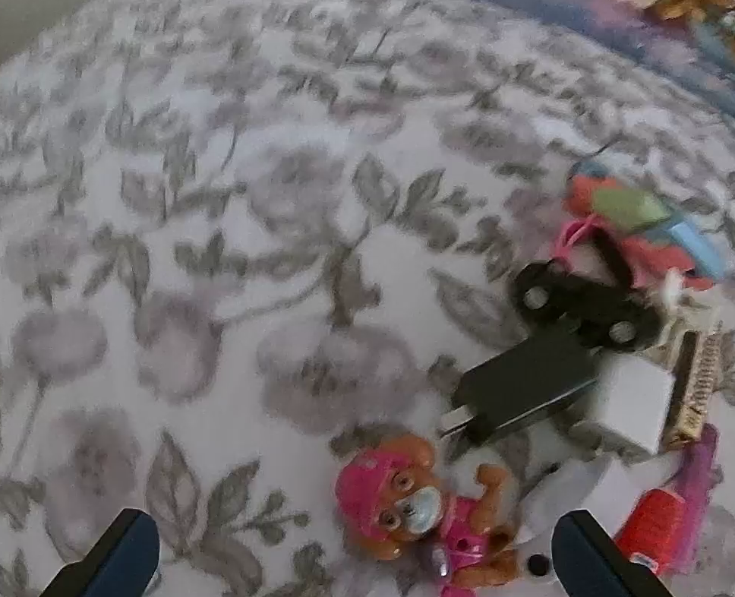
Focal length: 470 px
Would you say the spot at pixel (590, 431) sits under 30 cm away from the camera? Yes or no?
yes
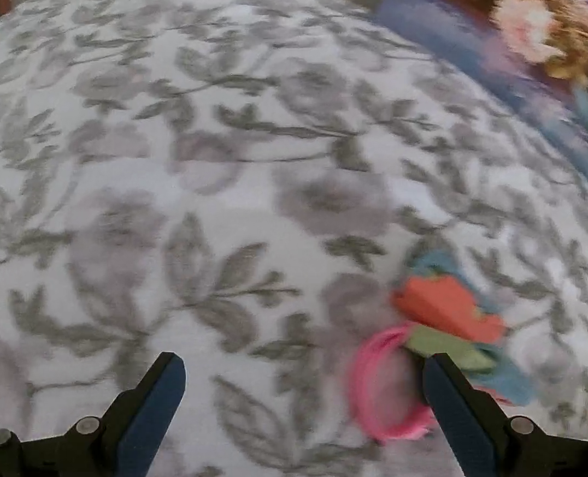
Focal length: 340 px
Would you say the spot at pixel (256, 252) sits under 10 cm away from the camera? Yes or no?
no
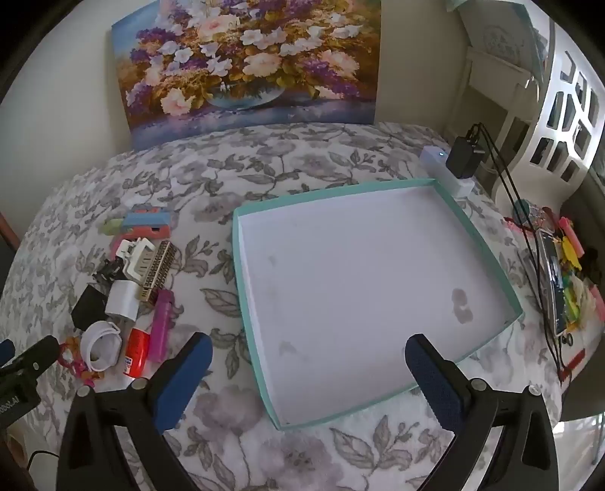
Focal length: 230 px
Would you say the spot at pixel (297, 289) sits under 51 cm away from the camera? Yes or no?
yes
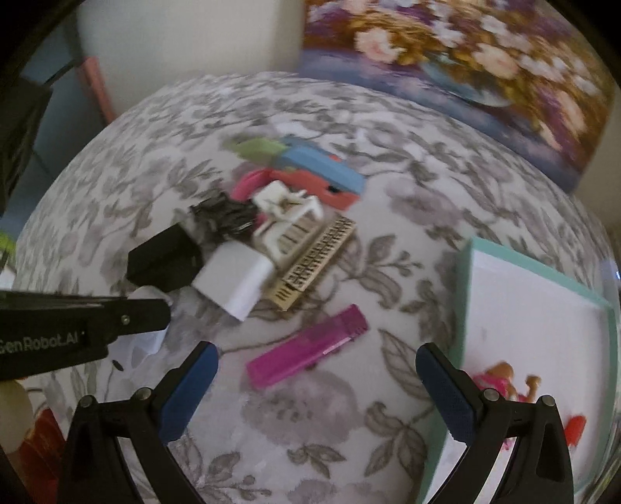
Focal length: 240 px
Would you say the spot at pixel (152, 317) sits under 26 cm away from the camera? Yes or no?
yes
